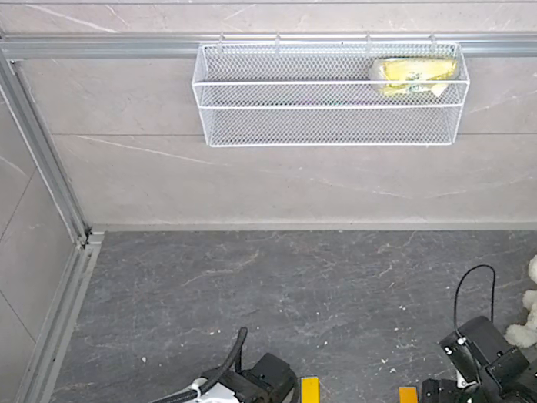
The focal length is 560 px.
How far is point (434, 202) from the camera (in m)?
1.223
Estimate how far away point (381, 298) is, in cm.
111.4
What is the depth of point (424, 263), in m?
1.174
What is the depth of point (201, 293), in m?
1.124
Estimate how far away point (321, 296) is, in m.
1.119
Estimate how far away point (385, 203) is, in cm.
122.7
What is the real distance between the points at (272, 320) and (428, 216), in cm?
43.5
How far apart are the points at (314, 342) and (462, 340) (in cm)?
44.9
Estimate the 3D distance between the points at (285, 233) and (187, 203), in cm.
22.5
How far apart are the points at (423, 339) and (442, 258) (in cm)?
21.5
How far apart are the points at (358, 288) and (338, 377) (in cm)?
20.7
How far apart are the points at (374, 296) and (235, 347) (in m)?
0.467
